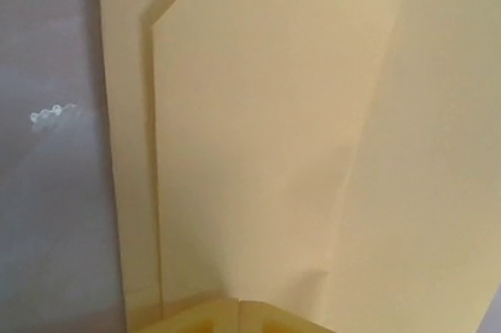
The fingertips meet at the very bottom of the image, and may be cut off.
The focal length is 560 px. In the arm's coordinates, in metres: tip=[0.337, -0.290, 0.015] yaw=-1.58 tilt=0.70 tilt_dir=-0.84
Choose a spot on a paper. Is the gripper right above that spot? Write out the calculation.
Paper: pixel (324, 156)
Where the gripper would land: (232, 325)
Offset right in the image ≈ 0.019 m
Offset up in the image ≈ 0.029 m
Image right, in the arm's axes = (cos(yaw), sin(yaw)) = (cos(-1.58), sin(-1.58)) = (-0.009, -1.000)
Image up, in the arm's axes = (-sin(yaw), cos(yaw)) = (1.000, -0.009)
Move = offset right * image right + offset up * image up = 0.019 * (-0.009, -1.000) + 0.029 * (1.000, -0.009) = (0.029, -0.019) m
Goal = tip + move = (0.337, -0.290) + (0.029, -0.019) = (0.366, -0.309) m
Distance to move = sqrt(0.029^2 + (-0.019)^2) = 0.035 m
Lined up (within 0.02 m)? 0.035 >= 0.02, so no
